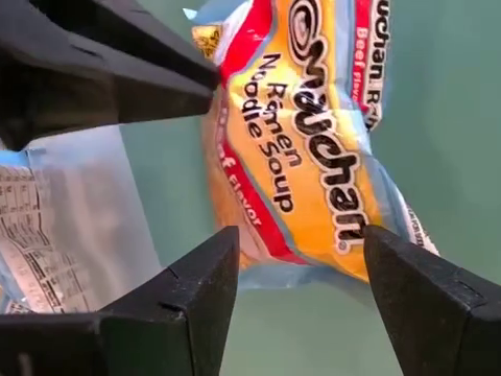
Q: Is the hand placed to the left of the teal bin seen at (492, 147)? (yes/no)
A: Yes
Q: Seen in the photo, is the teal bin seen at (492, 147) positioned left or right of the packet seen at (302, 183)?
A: Right
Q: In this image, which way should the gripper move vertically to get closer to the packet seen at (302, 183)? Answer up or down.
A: Up
